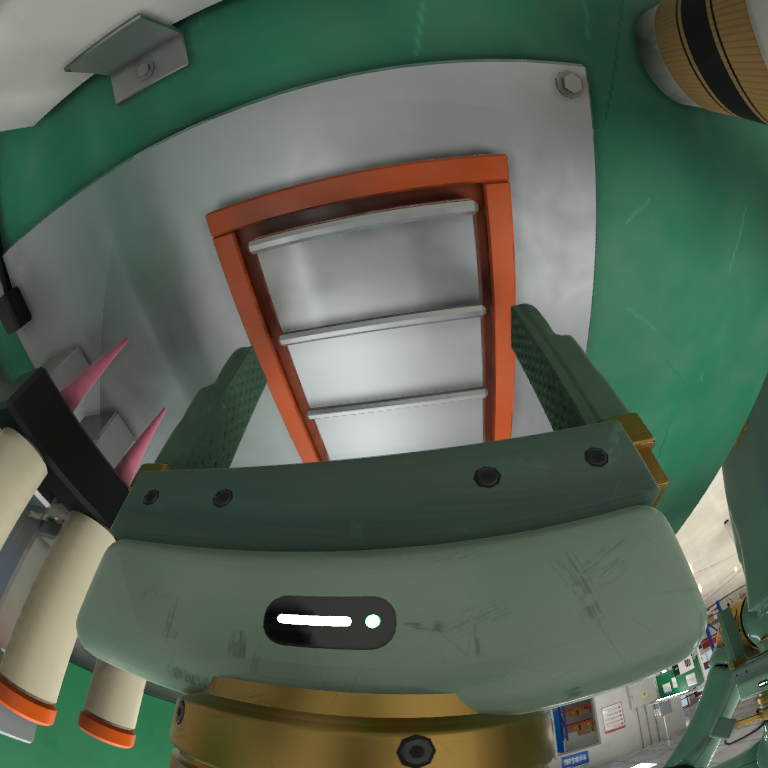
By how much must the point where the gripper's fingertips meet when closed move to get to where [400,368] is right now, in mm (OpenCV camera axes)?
(10, 9, 32)

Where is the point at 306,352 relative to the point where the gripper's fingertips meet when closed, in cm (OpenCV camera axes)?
(-3.8, 0.1, 2.8)

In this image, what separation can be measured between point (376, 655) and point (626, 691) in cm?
935.0

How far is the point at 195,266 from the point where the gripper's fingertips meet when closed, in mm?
110

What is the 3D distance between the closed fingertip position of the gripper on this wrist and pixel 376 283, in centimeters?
2.9

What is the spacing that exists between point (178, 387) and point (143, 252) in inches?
3.65

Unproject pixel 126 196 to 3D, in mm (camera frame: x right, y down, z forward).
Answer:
(-138, -101, 141)

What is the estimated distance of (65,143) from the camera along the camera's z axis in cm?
12.2

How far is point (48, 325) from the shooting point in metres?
0.18

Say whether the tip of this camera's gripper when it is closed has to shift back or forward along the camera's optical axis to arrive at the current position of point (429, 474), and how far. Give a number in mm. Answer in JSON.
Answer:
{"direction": "back", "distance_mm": 90}

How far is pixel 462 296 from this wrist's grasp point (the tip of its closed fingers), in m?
0.04

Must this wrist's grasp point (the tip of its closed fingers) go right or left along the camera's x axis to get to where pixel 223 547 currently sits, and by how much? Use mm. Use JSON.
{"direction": "left", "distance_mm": 28}

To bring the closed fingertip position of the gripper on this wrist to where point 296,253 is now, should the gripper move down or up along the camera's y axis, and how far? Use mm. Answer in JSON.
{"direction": "up", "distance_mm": 41}

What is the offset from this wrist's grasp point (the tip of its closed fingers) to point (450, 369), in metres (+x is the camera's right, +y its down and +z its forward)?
(0.036, 0.009, 0.032)

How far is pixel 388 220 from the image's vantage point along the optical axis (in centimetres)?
13.5

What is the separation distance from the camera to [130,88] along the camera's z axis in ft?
0.36

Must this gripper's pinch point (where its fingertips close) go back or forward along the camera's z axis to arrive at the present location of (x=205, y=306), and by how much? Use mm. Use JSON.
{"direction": "forward", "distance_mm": 30}

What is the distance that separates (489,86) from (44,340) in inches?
13.15

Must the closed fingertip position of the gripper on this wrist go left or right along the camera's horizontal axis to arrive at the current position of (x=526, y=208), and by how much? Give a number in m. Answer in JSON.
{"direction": "right", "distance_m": 0.069}

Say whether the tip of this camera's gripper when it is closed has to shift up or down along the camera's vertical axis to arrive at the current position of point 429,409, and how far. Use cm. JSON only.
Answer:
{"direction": "down", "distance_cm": 3.1}
